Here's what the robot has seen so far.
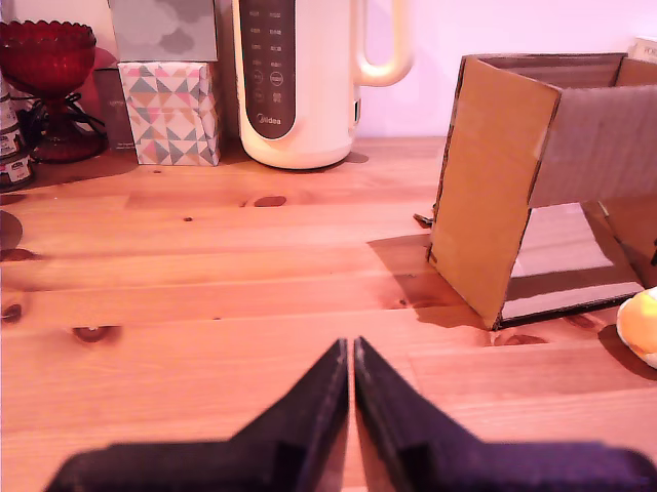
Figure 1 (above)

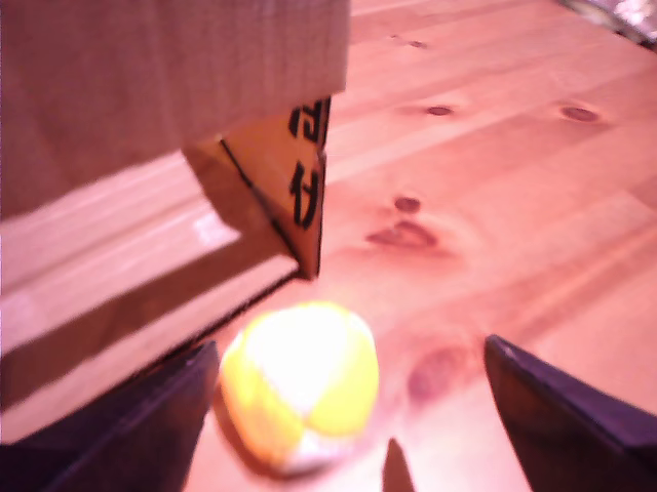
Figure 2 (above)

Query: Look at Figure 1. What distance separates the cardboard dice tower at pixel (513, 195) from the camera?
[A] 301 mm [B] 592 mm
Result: A
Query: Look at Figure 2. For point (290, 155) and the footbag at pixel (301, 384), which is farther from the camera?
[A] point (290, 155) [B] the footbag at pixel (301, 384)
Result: A
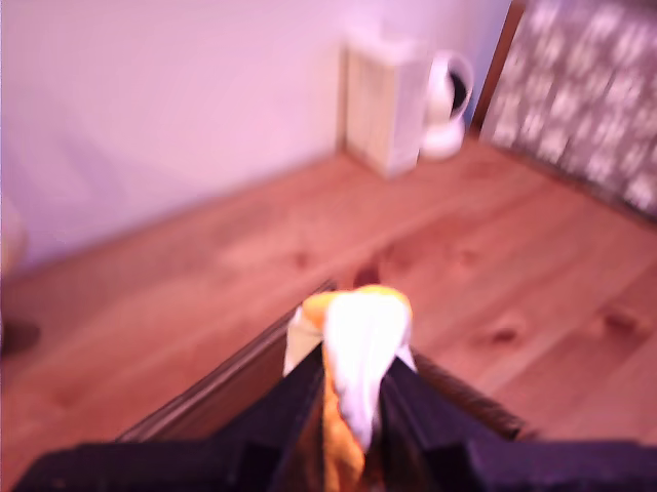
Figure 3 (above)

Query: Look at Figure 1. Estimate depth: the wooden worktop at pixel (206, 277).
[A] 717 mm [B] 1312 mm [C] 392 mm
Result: C
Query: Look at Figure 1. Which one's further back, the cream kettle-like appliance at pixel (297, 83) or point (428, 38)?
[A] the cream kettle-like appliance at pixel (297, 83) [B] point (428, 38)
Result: B
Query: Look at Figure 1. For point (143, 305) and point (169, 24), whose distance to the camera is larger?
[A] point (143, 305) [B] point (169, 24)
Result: B
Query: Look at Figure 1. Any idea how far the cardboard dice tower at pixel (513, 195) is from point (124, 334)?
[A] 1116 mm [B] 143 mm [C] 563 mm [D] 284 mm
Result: D
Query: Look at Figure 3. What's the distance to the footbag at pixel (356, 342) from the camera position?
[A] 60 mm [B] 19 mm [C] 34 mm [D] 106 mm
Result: D
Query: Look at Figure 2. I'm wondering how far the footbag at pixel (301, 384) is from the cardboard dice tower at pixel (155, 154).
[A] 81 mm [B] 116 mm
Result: A
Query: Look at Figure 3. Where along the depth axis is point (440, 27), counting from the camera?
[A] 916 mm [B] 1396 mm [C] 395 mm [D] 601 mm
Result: D
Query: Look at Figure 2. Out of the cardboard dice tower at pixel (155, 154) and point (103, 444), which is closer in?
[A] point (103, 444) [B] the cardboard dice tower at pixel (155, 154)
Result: A
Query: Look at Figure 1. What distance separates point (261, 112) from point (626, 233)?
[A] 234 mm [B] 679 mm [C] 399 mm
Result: C
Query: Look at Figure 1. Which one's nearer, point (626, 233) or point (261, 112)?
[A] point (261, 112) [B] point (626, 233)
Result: B
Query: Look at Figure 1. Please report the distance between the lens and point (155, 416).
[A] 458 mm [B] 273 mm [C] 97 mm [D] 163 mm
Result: B
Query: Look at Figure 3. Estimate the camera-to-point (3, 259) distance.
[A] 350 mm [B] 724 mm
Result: A
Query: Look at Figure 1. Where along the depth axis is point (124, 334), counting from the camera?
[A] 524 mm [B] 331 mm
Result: B
